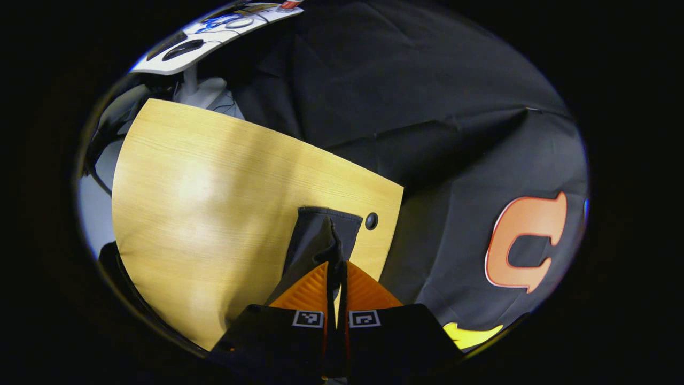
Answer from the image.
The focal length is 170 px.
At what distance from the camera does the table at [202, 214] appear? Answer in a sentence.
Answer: The table at [202, 214] lies at roughly 9.1 inches from the camera.
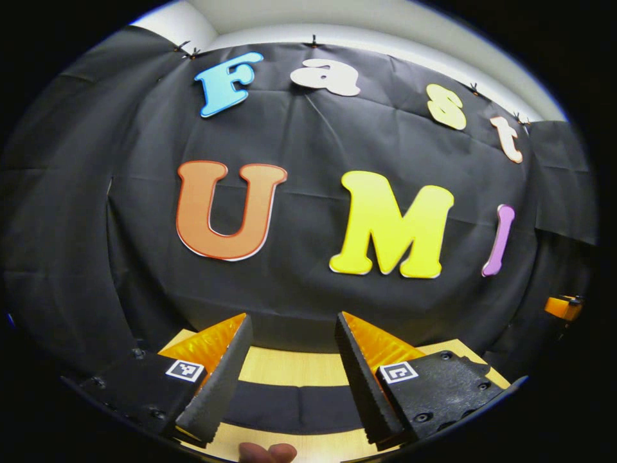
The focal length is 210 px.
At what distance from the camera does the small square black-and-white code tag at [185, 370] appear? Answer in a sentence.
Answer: The small square black-and-white code tag at [185, 370] lies at roughly 2.2 inches from the camera.
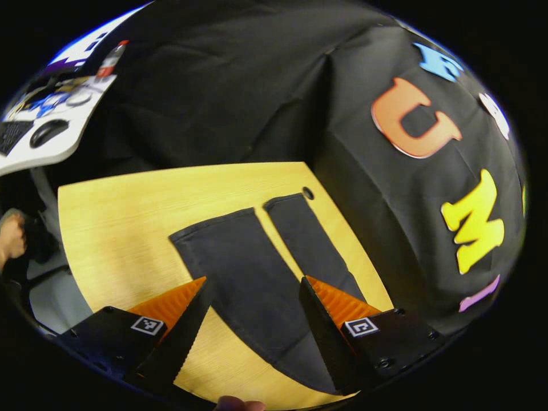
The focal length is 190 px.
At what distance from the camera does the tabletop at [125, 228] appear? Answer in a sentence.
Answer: The tabletop at [125, 228] lies at roughly 7.6 inches from the camera.
